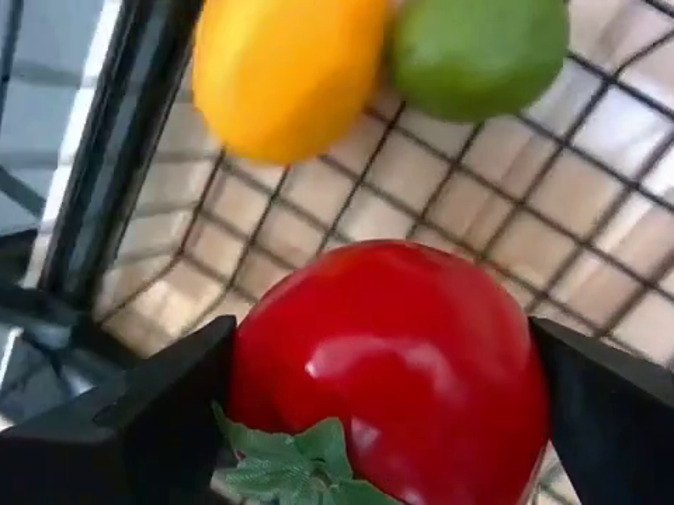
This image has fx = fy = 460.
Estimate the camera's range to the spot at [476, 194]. 0.176 m
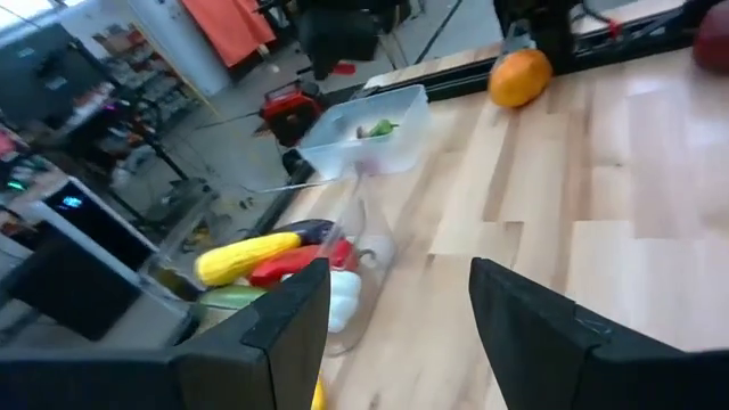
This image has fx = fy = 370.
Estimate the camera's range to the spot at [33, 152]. 2.533 m
